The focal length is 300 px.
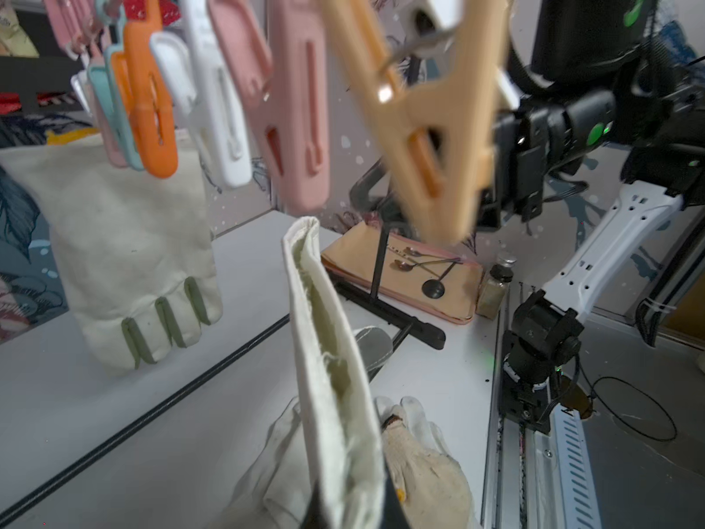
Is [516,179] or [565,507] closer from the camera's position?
[516,179]

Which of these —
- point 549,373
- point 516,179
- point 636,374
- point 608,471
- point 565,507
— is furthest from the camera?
point 636,374

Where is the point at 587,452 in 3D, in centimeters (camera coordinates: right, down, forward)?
(33.5, 25.2, 43.3)

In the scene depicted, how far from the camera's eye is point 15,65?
30.3 centimetres

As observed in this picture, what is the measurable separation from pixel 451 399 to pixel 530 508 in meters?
0.146

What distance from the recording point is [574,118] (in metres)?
0.207

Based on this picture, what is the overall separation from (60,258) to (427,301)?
0.591 meters

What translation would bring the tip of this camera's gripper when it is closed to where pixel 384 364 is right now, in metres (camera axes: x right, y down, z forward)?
(0.056, 0.111, 0.417)

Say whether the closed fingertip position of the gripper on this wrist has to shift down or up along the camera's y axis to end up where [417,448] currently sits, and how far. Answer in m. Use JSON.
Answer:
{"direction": "down", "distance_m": 0.159}

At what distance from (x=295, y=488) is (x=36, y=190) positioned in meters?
0.348

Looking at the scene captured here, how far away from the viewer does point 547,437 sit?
44.5 centimetres

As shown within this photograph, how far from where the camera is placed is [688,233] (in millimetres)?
591

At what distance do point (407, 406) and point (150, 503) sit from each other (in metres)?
0.330

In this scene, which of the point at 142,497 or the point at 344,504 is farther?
the point at 142,497

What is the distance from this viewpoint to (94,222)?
238 millimetres

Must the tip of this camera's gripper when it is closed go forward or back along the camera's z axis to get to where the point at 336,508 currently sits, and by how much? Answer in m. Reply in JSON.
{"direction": "back", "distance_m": 0.034}

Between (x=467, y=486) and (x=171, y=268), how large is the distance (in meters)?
0.398

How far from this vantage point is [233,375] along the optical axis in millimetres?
463

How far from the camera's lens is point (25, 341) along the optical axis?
1.521 feet

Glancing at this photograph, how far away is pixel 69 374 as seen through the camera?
16.88 inches

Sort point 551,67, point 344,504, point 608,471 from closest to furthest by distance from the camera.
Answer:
point 344,504, point 551,67, point 608,471

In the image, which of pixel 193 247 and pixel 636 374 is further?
pixel 636 374

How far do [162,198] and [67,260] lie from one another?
0.086 metres

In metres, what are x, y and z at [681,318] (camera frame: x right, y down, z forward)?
(0.723, 0.111, 0.663)

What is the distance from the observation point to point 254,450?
1.252 feet

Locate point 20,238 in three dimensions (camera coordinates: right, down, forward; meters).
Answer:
(-0.550, -0.040, 0.483)

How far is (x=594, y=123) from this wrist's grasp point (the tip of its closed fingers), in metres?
0.258
